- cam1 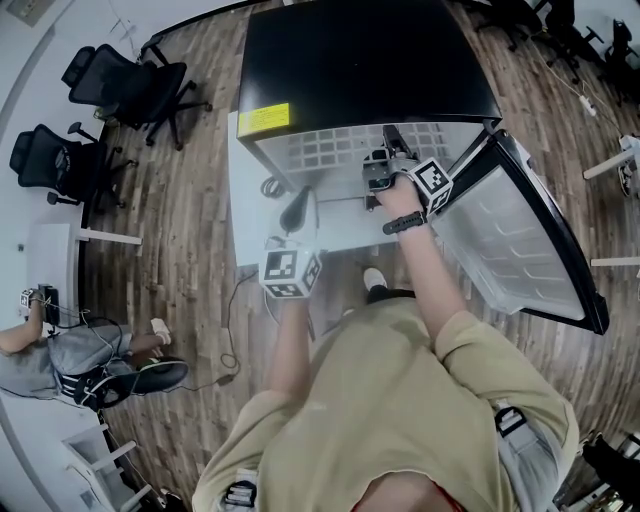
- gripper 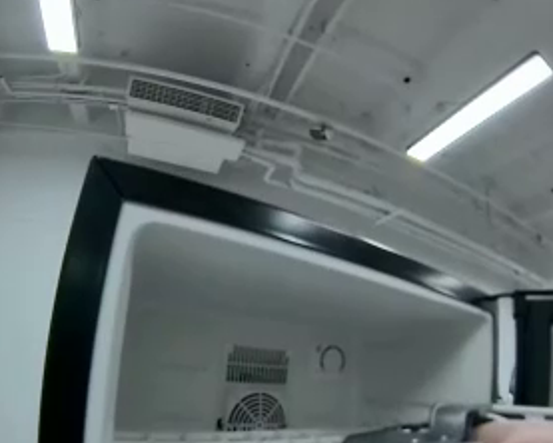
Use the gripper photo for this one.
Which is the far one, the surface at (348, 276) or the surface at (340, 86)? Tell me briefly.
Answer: It's the surface at (340, 86).
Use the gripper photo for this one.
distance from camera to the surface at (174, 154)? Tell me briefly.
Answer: 2.68 metres, roughly.
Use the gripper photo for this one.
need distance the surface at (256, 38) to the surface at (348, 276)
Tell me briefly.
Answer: That's roughly 2.50 metres.
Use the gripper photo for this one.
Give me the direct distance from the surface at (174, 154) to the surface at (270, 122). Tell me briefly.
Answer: roughly 0.90 metres
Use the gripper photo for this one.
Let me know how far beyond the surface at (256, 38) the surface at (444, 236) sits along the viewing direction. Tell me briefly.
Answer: Approximately 1.32 metres.
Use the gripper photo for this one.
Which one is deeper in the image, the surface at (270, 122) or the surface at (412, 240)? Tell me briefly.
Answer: The surface at (412, 240).
